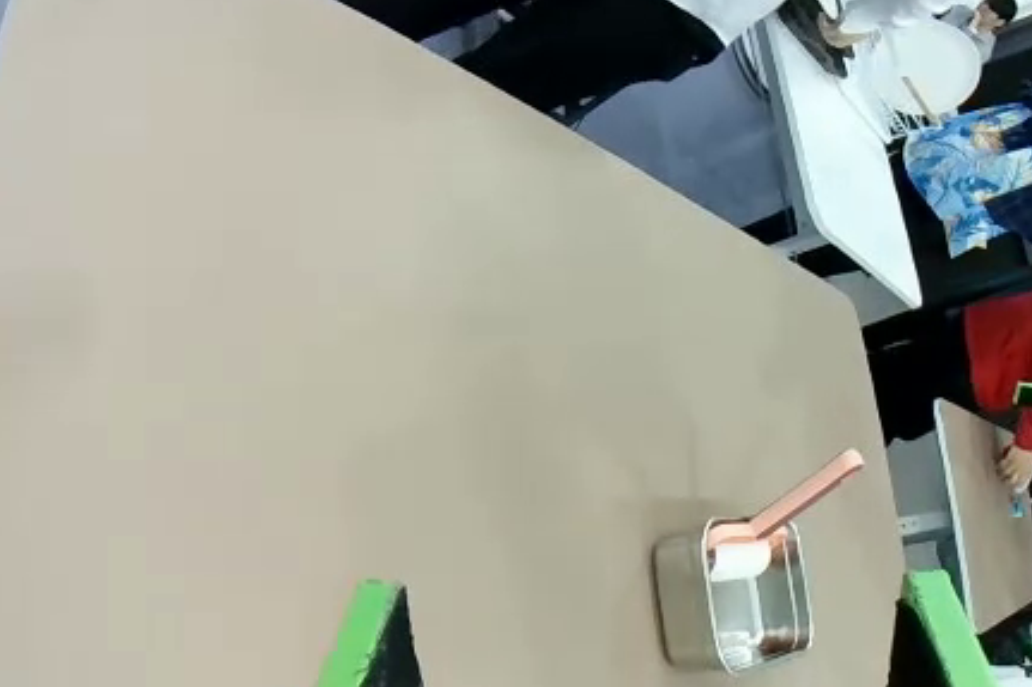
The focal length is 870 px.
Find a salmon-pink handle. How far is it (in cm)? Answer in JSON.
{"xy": [812, 489], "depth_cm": 68.2}
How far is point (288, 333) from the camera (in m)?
0.447
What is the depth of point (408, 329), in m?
0.527
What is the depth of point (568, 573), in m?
0.592
